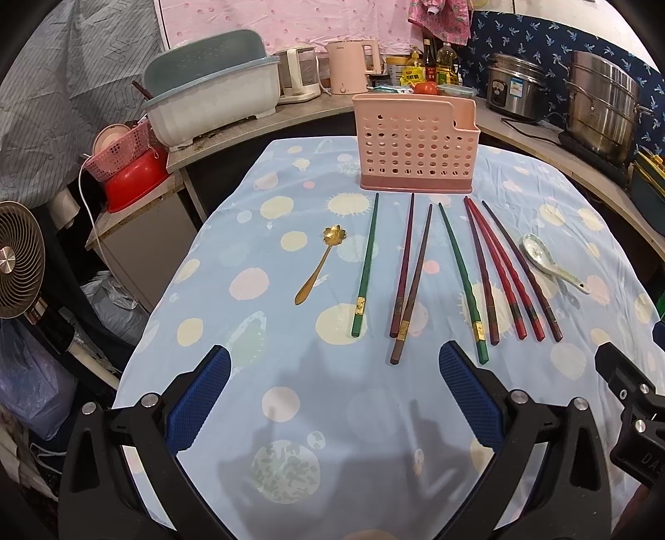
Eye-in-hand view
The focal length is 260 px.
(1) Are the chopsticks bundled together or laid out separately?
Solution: They are laid out separately on the tablecloth.
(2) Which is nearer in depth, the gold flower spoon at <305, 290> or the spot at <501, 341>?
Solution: spot at <501, 341>
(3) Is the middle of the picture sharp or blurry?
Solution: Fairly sharp
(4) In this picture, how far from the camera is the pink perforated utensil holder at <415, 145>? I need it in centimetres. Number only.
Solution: 32.3
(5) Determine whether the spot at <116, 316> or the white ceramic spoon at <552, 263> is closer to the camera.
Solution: white ceramic spoon at <552, 263>
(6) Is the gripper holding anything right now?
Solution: No, nothing
